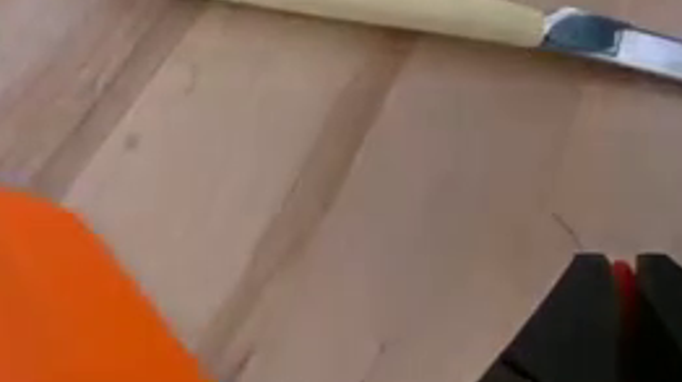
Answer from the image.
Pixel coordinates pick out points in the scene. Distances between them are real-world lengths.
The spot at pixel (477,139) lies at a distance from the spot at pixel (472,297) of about 4 centimetres.
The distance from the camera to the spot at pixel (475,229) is 20 centimetres.
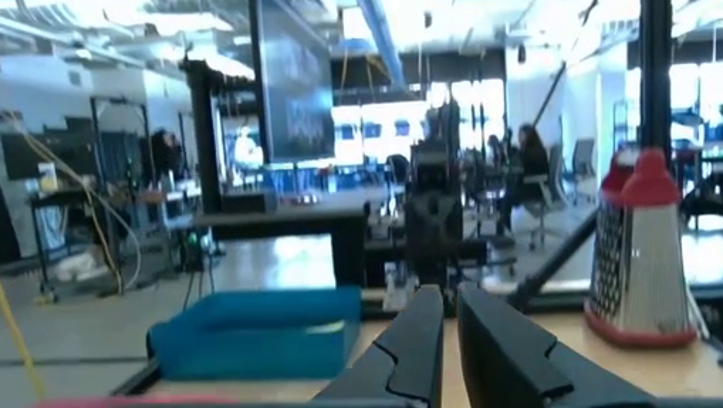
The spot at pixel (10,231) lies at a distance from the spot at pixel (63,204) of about 124 centimetres.
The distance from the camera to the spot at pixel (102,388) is 247 centimetres.
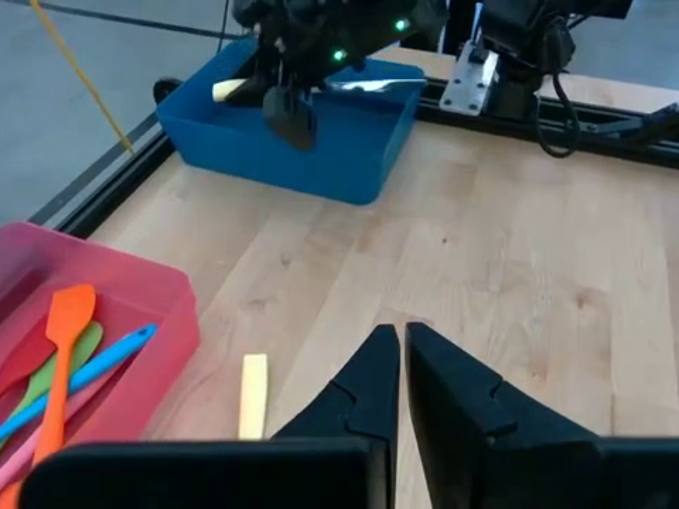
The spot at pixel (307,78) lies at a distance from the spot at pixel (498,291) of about 25 centimetres.
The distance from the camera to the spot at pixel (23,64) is 252 centimetres.
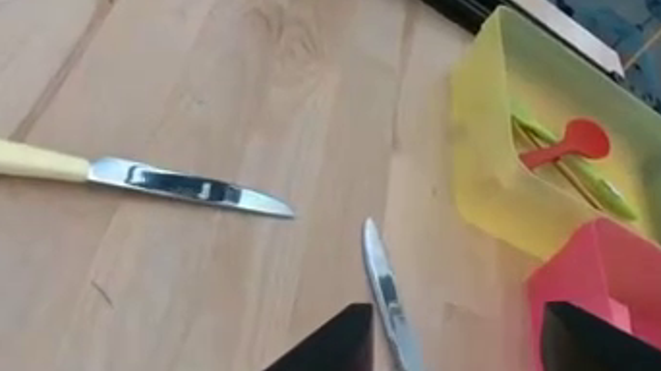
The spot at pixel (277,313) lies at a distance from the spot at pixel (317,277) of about 3 centimetres.
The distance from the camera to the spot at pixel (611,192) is 52 centimetres.
